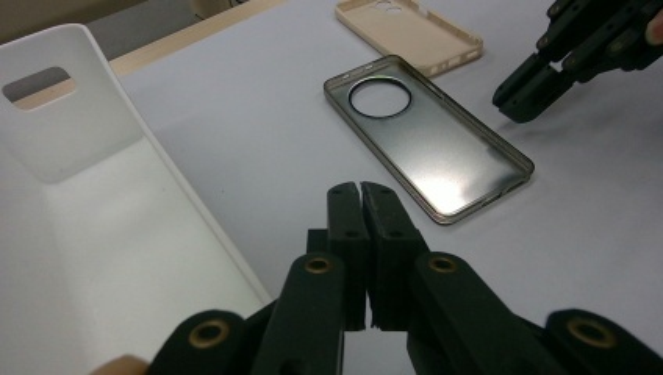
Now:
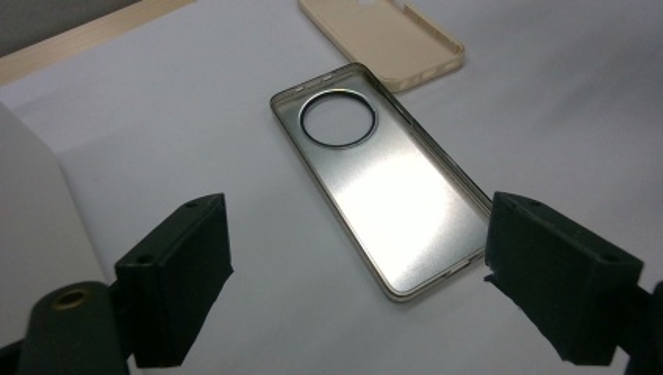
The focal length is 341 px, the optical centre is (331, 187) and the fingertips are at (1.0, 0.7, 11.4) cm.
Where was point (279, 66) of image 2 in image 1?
[326, 61]
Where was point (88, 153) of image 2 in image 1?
[174, 132]
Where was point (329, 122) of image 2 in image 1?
[372, 101]
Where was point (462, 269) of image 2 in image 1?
[495, 199]
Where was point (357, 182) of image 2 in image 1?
[402, 141]
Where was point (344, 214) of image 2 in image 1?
[396, 163]
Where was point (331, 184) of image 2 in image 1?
[382, 144]
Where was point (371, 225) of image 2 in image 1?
[417, 171]
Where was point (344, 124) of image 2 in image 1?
[385, 102]
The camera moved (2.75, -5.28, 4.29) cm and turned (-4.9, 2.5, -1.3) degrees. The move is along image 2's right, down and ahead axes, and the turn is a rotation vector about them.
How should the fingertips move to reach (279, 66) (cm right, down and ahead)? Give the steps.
In image 1: (326, 61)
Lens distortion: small
Corrected for the turn = (326, 61) rotated by (4.9, -2.5, 1.3) degrees = (314, 26)
Shift in y = 26 - 66 = -40 px
Pixels from centre = 26 - 187 = -161 px
Depth = (focal length * move down - pixels from centre * move ahead) / shift = (341 * (-5.28) - (-161) * 4.29) / (-40) = (-1800.48 - (-690.69)) / (-40) = -1109.79 / (-40) = 27.7 cm
Right of the camera = (x - centre x) * depth / focal length = (279 - 331) * 27.7 / 341 = -4.2 cm
Down from the camera = (y - centre y) * depth / focal length = (66 - 187) * 27.7 / 341 = -9.8 cm
Offset = (right, down, depth) - fingertips = (-4.2, -9.8, 27.7) - (1.0, 0.7, 11.4) = (-5.2, -10.5, 16.3) cm
If I closed now, would that point be between the fingertips? no
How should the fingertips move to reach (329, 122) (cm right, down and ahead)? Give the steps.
In image 1: (372, 101)
Lens distortion: small
Corrected for the turn = (372, 101) rotated by (4.9, -2.5, 1.3) degrees = (360, 70)
Shift in y = 70 - 122 = -52 px
Pixels from centre = 70 - 187 = -117 px
Depth = (focal length * move down - pixels from centre * move ahead) / shift = (341 * (-5.28) - (-117) * 4.29) / (-52) = (-1800.48 - (-501.93)) / (-52) = -1298.55 / (-52) = 25.0 cm
Right of the camera = (x - centre x) * depth / focal length = (329 - 331) * 25.0 / 341 = -0.1 cm
Down from the camera = (y - centre y) * depth / focal length = (122 - 187) * 25.0 / 341 = -4.8 cm
Offset = (right, down, depth) - fingertips = (-0.1, -4.8, 25.0) - (1.0, 0.7, 11.4) = (-1.1, -5.5, 13.6) cm
If I closed now, would that point be between the fingertips? no
